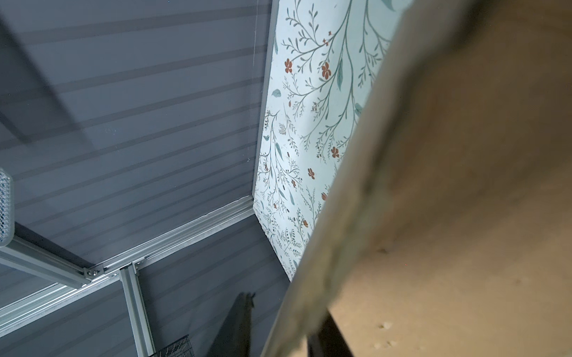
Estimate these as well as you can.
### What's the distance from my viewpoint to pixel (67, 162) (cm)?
34.2 cm.

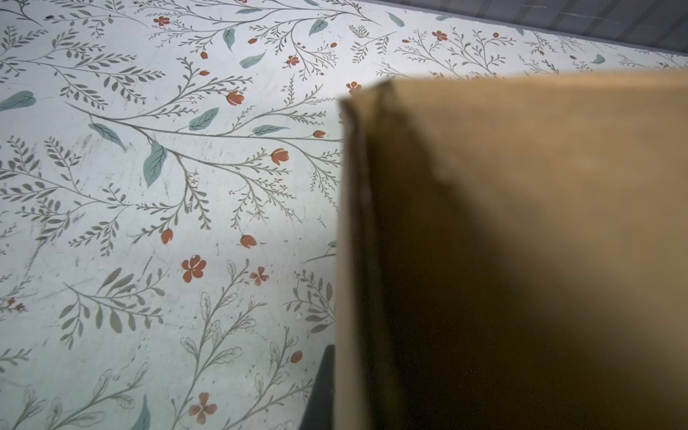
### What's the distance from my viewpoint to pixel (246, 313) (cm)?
17.1 cm.

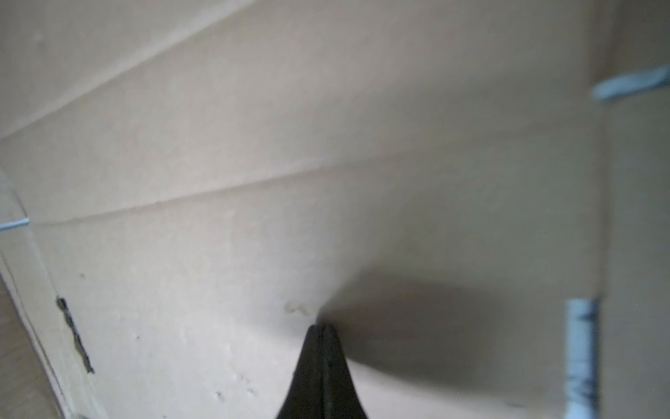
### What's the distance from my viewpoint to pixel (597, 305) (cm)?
6.4 cm.

